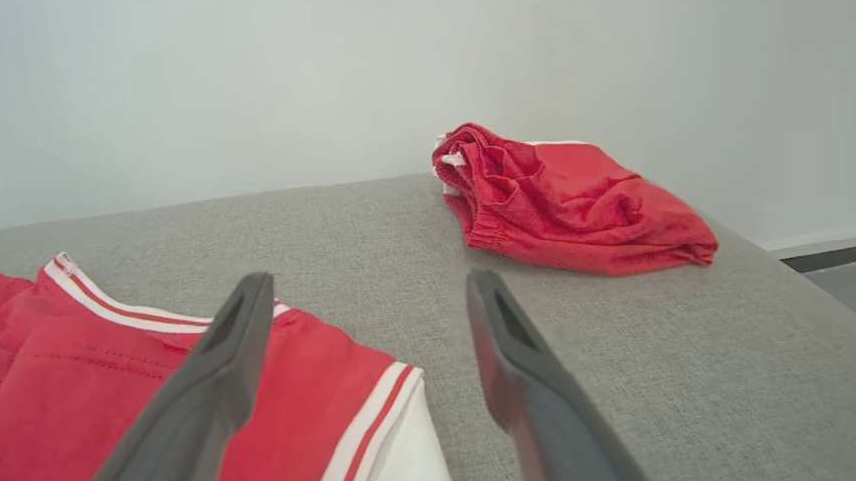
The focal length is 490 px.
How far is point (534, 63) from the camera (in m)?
0.56
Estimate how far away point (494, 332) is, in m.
0.09
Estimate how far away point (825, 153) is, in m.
0.69
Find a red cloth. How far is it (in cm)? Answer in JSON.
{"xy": [552, 207], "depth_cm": 27.2}
